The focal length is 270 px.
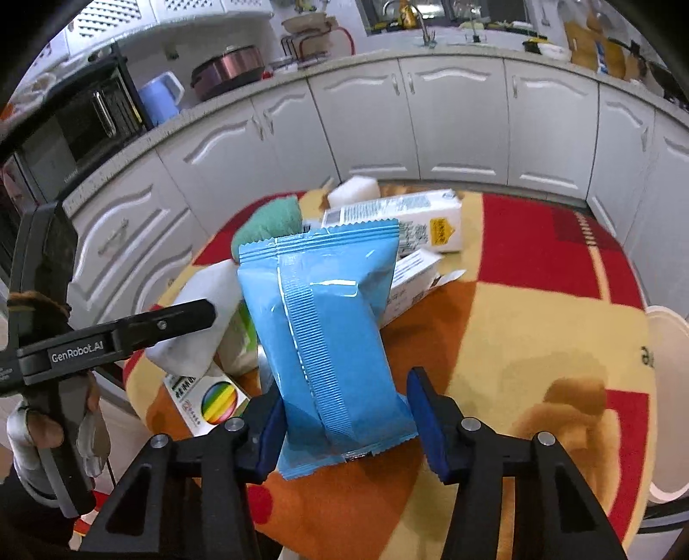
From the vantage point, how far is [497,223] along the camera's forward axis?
0.231 metres

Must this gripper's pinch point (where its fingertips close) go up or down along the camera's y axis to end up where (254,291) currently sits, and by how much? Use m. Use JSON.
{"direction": "up", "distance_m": 0.042}

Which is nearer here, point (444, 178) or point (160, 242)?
point (160, 242)

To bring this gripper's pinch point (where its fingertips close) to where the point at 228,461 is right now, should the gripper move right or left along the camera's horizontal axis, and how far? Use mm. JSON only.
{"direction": "left", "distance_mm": 32}

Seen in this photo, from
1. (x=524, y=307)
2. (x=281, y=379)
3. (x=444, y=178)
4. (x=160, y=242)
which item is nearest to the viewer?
(x=281, y=379)

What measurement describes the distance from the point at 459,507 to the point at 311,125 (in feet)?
4.487

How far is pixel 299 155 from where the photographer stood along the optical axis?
1016 mm

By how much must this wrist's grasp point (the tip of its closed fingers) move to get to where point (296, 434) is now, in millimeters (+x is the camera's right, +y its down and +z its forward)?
(-21, 16, -32)

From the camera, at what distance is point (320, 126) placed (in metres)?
1.115

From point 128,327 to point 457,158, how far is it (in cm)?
134.6

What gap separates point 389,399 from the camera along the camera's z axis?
102 mm

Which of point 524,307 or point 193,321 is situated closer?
point 193,321

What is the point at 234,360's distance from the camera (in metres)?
0.187

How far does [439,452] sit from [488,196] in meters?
0.296

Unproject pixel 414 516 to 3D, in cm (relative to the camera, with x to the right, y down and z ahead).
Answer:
(3.8, 11.5, 10.8)

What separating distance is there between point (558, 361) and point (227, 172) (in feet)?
2.959

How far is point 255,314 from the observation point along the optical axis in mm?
90

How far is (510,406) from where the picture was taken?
0.131 m

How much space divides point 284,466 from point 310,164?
4.121 ft

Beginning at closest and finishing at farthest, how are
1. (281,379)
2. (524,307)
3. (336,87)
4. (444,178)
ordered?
(281,379), (524,307), (336,87), (444,178)

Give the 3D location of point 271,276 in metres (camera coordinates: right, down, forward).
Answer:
(-0.026, -0.011, 0.092)

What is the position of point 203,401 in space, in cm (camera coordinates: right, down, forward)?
(-10.0, 6.7, 15.8)

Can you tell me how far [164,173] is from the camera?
1.679 ft

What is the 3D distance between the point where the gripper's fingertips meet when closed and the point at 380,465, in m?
0.059

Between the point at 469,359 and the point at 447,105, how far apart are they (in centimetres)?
118.8

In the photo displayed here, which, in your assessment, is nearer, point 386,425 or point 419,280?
point 386,425

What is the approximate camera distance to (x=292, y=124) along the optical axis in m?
0.924
